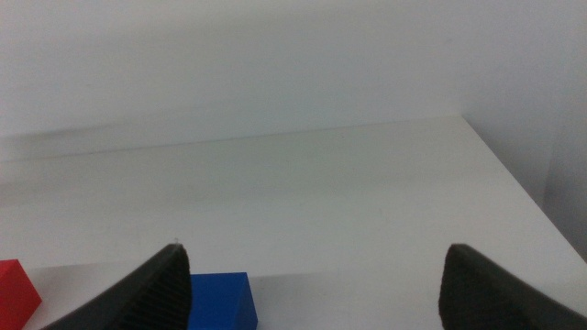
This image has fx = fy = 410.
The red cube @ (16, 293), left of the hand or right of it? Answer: Looks like left.
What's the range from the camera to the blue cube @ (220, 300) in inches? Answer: About 11.1 inches from the camera.
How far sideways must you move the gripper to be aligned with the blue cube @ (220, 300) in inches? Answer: It's 2.2 inches left.
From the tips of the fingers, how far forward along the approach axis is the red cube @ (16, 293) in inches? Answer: 7.5 inches or so.
